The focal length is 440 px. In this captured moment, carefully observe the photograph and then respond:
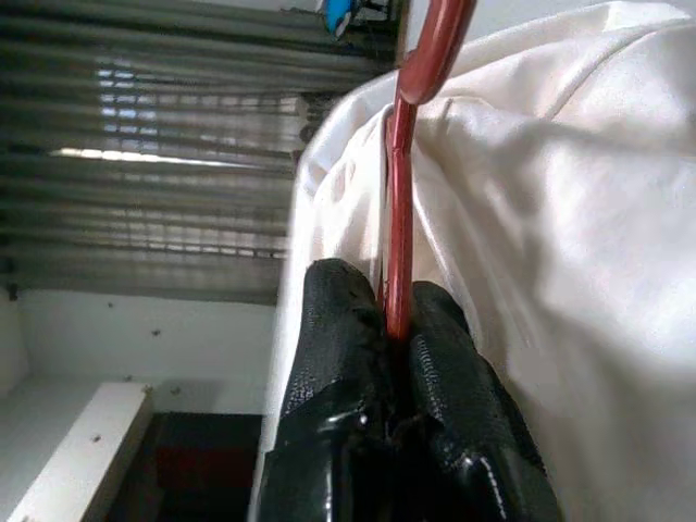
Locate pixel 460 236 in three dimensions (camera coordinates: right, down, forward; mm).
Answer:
(26, -5, 100)

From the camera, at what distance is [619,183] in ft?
0.326

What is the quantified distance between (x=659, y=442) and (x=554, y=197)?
0.056 m

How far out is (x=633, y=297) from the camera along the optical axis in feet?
0.289

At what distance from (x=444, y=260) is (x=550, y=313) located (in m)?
0.026

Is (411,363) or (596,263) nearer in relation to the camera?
(411,363)

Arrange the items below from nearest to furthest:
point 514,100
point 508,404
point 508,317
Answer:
1. point 508,404
2. point 508,317
3. point 514,100

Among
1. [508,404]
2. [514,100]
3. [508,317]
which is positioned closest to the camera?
[508,404]

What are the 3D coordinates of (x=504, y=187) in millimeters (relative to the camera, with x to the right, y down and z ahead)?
(41, -18, 113)

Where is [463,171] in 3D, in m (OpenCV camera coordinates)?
(0.032, -0.023, 0.118)

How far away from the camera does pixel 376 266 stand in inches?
3.79

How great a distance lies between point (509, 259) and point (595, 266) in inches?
0.70

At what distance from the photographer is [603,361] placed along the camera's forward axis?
0.280 ft

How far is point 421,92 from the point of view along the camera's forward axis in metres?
0.066

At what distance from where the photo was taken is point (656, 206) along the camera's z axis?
0.093m

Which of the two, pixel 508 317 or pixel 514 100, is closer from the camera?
pixel 508 317

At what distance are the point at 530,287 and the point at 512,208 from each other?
23 millimetres

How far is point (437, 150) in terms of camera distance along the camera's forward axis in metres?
0.122

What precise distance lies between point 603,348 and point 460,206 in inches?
1.74

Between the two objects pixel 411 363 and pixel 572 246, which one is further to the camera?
pixel 572 246

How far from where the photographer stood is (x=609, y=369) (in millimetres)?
84

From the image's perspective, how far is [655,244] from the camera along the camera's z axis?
0.090 meters

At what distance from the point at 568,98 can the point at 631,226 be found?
0.162 ft
